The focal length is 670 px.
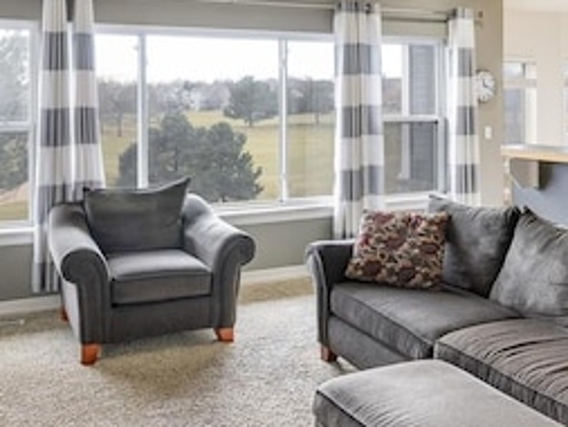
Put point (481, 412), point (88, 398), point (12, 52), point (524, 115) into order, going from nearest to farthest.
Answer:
point (481, 412), point (88, 398), point (12, 52), point (524, 115)

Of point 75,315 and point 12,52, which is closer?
point 75,315

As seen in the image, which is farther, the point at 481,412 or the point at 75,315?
the point at 75,315

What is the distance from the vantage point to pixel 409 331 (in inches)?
120

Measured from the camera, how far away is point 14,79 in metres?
4.56

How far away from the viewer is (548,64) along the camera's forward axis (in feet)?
27.4

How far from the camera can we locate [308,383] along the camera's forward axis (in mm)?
3490

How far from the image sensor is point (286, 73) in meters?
5.48

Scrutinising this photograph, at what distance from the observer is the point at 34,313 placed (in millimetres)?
4620

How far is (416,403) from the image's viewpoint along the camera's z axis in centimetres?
214

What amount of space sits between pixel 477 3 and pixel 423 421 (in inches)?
192

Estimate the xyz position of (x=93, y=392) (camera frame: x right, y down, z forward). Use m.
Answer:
(-0.94, 0.86, 3.38)

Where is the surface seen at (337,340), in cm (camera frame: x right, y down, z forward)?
(28, 65, 358)

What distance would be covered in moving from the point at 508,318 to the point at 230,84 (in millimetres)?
3012

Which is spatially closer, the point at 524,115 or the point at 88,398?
the point at 88,398

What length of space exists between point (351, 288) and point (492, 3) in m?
3.76

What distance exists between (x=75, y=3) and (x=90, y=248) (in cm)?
180

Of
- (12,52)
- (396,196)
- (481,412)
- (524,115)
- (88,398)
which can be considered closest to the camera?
(481,412)

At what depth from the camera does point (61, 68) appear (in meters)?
4.40

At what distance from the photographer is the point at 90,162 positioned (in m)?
4.56

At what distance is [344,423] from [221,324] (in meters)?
1.90

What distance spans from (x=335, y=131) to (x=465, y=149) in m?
1.25

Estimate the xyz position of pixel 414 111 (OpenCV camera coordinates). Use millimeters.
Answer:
(1166, -934, 6020)
